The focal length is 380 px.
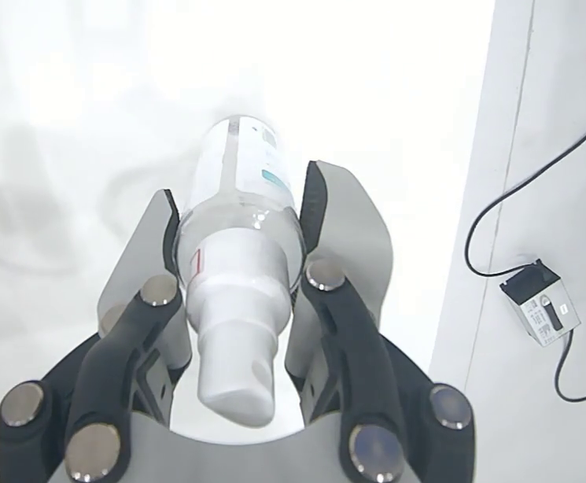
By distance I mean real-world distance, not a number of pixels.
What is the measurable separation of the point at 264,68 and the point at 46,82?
0.333 feet

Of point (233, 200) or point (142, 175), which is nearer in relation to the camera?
point (233, 200)

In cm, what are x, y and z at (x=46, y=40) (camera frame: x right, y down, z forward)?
(-10.9, -8.6, 14.3)

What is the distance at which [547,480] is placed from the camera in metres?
1.916

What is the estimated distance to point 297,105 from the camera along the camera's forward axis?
0.605 feet

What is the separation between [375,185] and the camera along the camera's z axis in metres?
0.221

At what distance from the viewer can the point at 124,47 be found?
0.500ft

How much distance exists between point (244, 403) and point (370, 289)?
0.041m

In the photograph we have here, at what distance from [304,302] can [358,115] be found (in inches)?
5.26

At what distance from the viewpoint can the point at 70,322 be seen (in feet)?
0.769

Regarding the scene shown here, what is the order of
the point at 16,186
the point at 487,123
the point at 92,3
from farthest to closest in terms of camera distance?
the point at 487,123, the point at 16,186, the point at 92,3

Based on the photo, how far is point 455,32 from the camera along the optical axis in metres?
0.179

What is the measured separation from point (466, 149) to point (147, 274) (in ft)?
0.631

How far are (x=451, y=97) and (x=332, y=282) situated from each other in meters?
0.157

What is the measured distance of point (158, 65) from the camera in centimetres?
16.0

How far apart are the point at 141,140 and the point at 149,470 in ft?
0.504

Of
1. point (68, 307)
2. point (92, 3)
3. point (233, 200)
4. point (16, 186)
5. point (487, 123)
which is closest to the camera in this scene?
point (233, 200)

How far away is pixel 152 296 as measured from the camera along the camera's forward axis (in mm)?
86

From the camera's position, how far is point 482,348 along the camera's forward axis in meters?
1.338

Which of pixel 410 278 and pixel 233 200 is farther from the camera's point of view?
pixel 410 278

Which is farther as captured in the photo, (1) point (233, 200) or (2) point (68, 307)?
(2) point (68, 307)

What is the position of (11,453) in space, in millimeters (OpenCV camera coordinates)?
(-48, 36, 65)

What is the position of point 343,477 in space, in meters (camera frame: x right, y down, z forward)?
(0.007, 0.036, 0.065)
